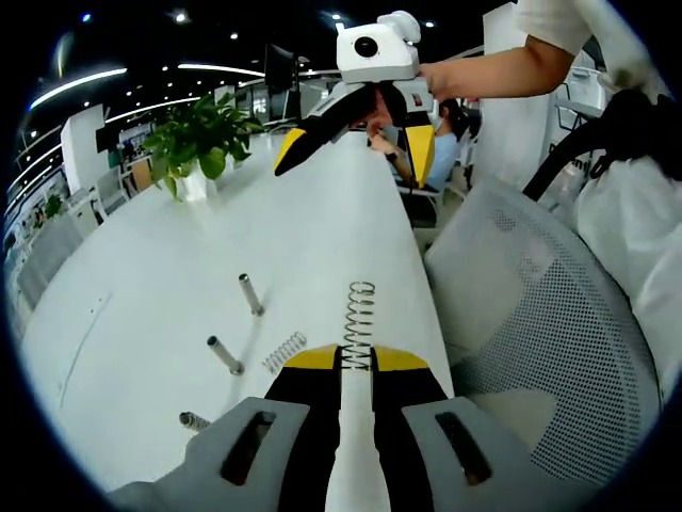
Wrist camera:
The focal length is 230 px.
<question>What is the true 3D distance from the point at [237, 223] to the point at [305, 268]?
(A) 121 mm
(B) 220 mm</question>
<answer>B</answer>
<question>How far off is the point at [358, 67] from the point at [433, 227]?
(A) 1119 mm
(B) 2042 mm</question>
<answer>A</answer>
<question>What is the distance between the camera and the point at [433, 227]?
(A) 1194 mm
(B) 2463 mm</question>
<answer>A</answer>
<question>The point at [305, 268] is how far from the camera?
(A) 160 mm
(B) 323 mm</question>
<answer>B</answer>
